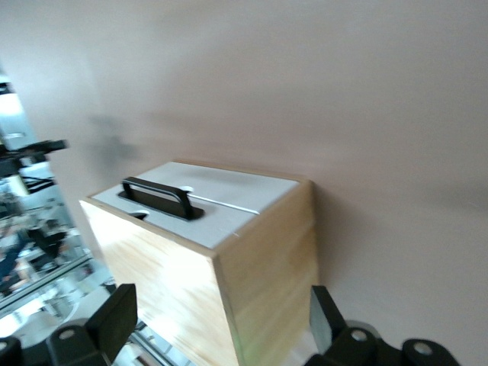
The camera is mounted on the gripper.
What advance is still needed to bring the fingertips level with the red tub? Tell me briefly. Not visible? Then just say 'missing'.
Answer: missing
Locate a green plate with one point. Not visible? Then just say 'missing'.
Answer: missing
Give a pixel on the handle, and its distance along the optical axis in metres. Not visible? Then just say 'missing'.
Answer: 156,198, 0.443 m
